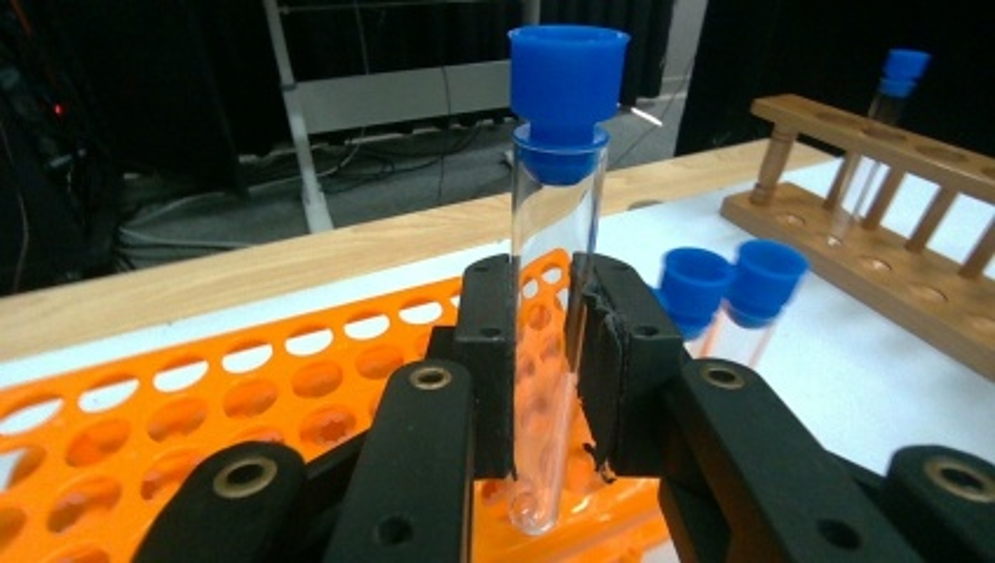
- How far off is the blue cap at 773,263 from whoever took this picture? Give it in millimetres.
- 124 mm
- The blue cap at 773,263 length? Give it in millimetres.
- 22 mm
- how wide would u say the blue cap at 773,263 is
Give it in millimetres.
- 15 mm
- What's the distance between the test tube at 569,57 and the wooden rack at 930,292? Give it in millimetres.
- 326 mm
